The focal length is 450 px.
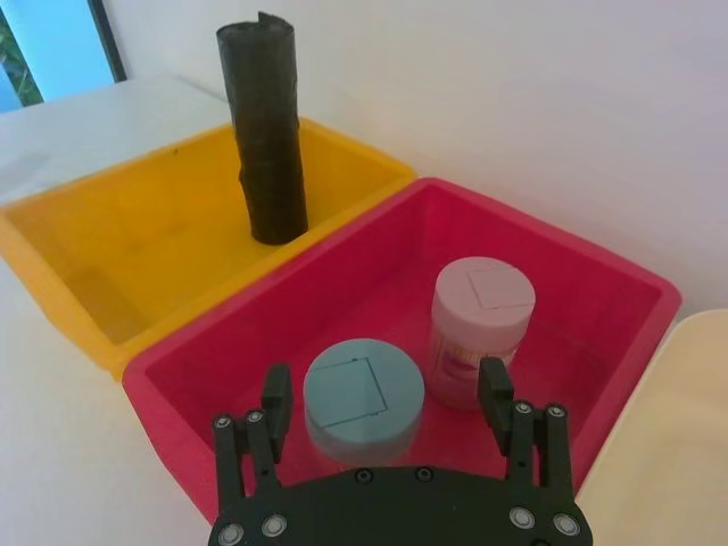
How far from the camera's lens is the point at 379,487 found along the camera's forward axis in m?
0.11

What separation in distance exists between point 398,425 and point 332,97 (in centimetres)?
34.0

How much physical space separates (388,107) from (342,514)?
0.35m

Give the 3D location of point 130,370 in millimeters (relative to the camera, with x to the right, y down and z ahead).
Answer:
(-113, 46, 212)

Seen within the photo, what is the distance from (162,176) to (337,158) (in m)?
0.15

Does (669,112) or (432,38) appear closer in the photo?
(669,112)

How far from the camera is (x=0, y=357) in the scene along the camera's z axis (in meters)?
0.30

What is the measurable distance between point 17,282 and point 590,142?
1.433 feet

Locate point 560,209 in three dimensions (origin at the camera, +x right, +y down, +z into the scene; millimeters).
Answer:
(143, -46, 327)

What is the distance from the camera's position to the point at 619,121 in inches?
10.69

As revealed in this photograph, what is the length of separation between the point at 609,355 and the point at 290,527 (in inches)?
10.31

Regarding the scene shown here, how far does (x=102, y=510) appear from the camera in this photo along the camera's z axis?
0.24 meters

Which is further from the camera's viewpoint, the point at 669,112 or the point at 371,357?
the point at 669,112

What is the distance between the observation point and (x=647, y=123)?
262 millimetres

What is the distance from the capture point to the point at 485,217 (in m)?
0.32

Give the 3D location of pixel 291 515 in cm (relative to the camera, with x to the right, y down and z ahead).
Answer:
(-1.8, 5.8, 10.7)

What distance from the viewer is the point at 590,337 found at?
0.986 feet

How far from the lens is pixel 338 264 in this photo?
299 millimetres

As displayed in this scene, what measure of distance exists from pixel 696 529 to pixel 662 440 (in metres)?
0.04

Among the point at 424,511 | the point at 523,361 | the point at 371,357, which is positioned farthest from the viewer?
the point at 523,361

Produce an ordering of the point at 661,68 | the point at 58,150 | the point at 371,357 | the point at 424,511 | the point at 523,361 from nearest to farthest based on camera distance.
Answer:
1. the point at 424,511
2. the point at 371,357
3. the point at 661,68
4. the point at 523,361
5. the point at 58,150

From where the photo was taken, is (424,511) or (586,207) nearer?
(424,511)

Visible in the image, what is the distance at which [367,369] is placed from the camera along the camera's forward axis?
0.648 feet
